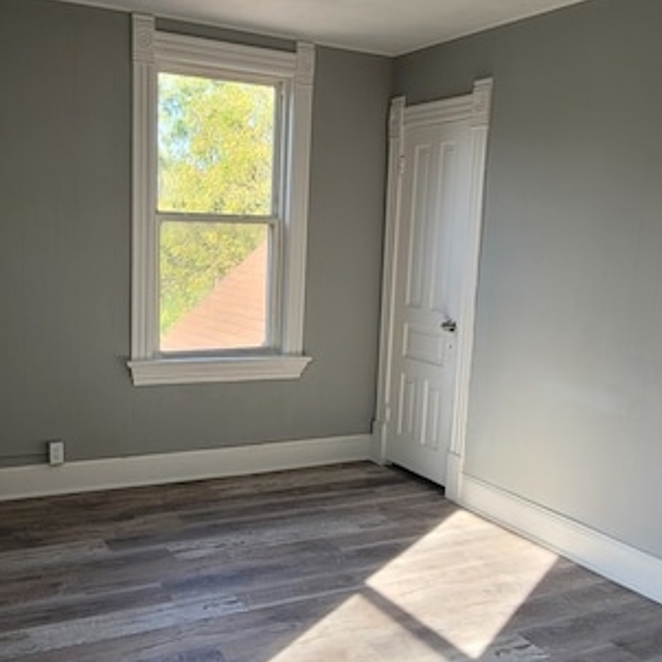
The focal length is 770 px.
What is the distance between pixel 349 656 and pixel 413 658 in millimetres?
226

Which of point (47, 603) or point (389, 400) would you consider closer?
point (47, 603)

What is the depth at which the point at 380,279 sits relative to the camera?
5026 millimetres

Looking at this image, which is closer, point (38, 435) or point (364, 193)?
point (38, 435)

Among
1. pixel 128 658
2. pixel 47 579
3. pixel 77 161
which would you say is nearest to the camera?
pixel 128 658

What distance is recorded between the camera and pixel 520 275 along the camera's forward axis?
4034 millimetres

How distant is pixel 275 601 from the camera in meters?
3.06

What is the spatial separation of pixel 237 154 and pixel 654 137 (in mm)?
2160

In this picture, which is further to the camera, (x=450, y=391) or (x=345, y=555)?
(x=450, y=391)

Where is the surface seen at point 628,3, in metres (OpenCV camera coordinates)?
(1.24, -1.38, 3.49)

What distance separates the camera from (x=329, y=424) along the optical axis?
4985mm

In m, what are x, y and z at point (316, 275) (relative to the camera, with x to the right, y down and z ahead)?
(-0.10, -0.34, 4.79)

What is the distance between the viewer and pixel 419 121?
15.4ft

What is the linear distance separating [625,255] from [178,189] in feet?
7.53

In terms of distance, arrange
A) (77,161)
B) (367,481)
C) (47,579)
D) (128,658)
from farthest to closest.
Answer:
(367,481)
(77,161)
(47,579)
(128,658)

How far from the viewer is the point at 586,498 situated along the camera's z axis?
3.70m

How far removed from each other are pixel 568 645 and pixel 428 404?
194 centimetres

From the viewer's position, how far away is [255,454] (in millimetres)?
4692

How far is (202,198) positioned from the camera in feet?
14.2

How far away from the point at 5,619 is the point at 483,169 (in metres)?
3.14

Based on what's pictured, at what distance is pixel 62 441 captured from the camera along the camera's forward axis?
13.3 ft

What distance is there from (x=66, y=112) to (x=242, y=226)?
3.78 ft

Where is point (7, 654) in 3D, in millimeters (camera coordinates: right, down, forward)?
(-1121, 1121, 2531)
